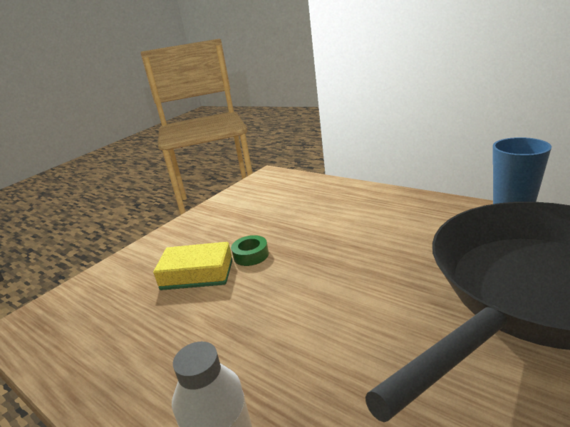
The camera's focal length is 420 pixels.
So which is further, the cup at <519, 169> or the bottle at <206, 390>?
cup
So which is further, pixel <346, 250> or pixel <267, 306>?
pixel <346, 250>
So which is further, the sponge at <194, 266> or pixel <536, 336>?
sponge at <194, 266>
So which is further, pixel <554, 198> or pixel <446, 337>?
pixel <554, 198>
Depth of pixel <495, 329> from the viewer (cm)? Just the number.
37.0
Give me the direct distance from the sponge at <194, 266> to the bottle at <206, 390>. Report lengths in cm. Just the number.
27.6
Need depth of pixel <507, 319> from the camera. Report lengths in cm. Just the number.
38.6
